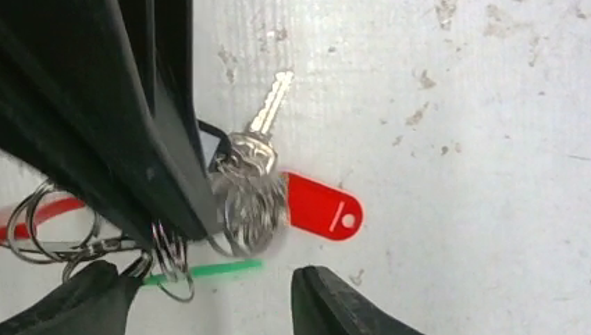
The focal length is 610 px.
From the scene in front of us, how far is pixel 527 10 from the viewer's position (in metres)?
0.288

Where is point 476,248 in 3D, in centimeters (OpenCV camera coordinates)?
(8.4, 3.8, 29.5)

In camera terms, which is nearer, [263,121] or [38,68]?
[38,68]

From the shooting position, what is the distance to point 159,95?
11.0cm

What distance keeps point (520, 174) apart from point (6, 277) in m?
0.241

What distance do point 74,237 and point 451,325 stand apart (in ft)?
0.596

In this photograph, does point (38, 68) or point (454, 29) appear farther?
point (454, 29)

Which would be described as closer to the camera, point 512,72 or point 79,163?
point 79,163

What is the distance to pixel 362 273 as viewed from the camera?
0.286m

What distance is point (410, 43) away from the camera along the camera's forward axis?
27.9cm

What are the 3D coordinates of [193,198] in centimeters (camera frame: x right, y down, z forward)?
(-2.0, 0.6, 11.7)

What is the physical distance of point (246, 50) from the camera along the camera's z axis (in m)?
0.266

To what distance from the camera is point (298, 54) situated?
0.886 feet

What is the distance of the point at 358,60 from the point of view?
0.275 metres

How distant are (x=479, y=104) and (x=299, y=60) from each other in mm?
85

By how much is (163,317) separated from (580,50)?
22.6 cm

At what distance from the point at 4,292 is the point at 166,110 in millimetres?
191

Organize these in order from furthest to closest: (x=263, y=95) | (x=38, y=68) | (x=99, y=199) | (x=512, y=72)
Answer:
(x=512, y=72) → (x=263, y=95) → (x=99, y=199) → (x=38, y=68)

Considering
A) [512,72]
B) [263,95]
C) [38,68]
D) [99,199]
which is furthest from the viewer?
[512,72]

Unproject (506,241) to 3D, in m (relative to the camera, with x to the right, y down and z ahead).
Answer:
(0.098, 0.035, 0.297)

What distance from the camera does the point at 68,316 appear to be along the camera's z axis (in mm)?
97

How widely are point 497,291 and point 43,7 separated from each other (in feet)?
0.891

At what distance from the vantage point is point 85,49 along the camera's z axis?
79mm
